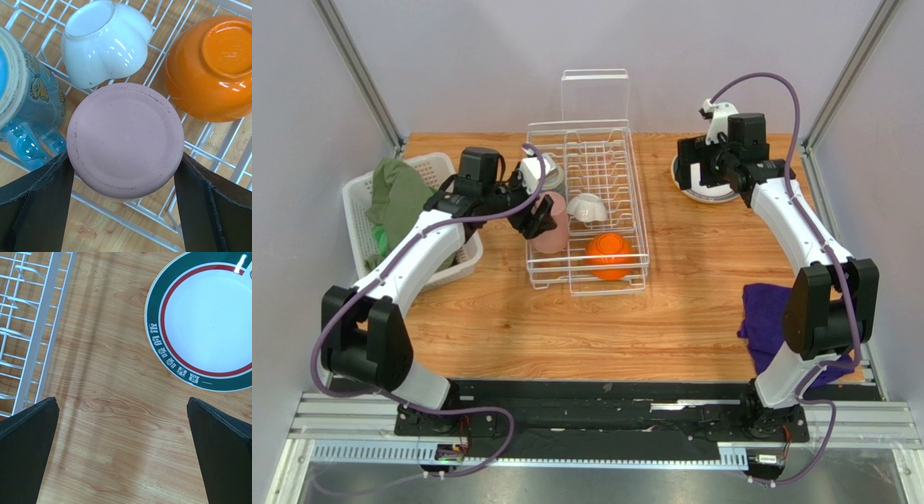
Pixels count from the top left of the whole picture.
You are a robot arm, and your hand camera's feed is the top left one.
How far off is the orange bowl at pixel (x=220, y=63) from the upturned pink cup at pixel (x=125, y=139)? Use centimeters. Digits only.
13.7

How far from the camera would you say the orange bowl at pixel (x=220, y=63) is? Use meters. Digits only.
0.206

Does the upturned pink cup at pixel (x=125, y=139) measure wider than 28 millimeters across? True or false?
true

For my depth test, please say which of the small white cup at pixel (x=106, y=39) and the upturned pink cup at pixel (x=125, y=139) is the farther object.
small white cup

